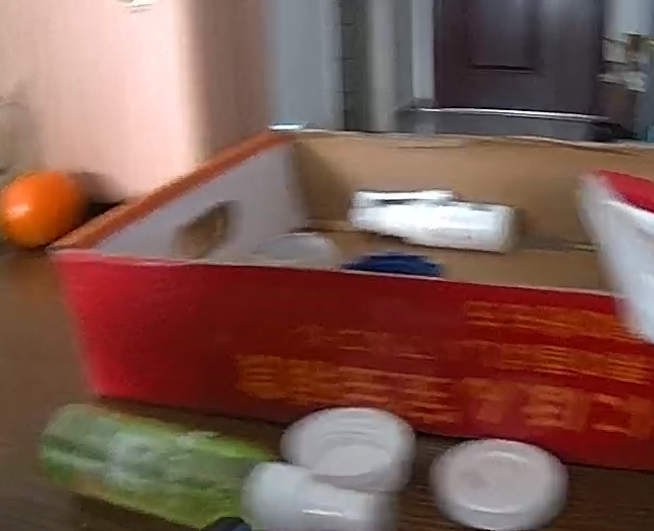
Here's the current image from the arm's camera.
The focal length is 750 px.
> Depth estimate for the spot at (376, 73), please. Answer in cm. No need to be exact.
400 centimeters
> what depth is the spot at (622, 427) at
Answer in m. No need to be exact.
0.24 meters
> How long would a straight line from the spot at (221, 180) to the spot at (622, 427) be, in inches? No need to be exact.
11 inches
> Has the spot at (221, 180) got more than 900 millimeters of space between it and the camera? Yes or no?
no
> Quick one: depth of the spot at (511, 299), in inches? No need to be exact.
9 inches
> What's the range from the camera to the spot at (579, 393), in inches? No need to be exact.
9 inches
